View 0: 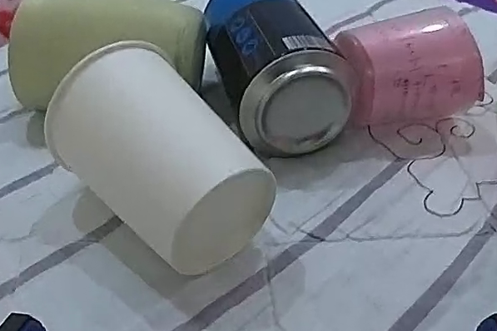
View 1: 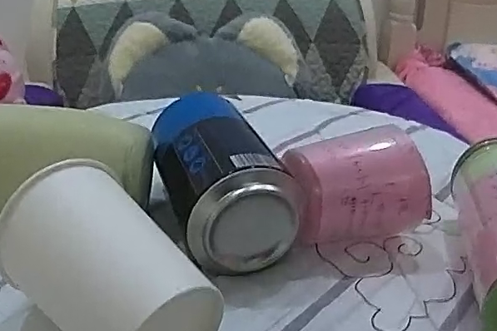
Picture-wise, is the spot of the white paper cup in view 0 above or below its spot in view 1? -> above
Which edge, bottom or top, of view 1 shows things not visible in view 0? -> top
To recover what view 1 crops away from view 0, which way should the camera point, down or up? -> down
